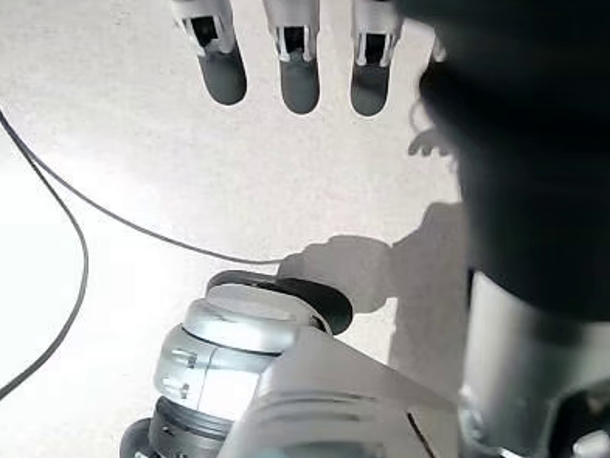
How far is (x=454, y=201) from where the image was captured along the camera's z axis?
0.719 meters

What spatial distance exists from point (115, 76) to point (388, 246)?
0.438 m

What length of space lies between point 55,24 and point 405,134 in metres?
0.491

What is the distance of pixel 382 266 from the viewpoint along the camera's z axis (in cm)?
70.4

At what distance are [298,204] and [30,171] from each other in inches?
13.10

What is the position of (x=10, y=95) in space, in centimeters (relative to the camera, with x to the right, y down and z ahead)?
(-35.8, -16.2, 59.8)

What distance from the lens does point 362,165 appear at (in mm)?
704

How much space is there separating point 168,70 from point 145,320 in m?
0.328

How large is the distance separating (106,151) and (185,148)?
0.314 feet

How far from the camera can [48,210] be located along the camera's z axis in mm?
585

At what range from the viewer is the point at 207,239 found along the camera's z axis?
24.45 inches

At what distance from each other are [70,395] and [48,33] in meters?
0.448

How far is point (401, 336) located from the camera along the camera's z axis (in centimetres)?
70.3

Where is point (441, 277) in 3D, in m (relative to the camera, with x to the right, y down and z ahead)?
(0.208, 0.072, 0.714)

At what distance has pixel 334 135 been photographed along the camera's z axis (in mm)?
699

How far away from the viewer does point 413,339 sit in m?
0.706

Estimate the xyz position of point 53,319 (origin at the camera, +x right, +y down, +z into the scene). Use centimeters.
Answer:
(-29.9, 10.7, 57.8)

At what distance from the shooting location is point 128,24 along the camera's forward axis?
638 millimetres
